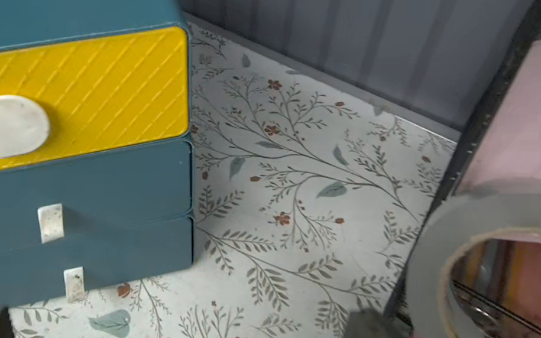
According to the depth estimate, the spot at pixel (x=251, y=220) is thirty-eight centimetres from the camera.
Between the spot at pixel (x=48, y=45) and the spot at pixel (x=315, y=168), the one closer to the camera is the spot at pixel (x=48, y=45).
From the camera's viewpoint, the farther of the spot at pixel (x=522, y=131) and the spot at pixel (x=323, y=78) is the spot at pixel (x=323, y=78).
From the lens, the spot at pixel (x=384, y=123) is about forty-eight centimetres away.
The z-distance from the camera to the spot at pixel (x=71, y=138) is twenty centimetres.
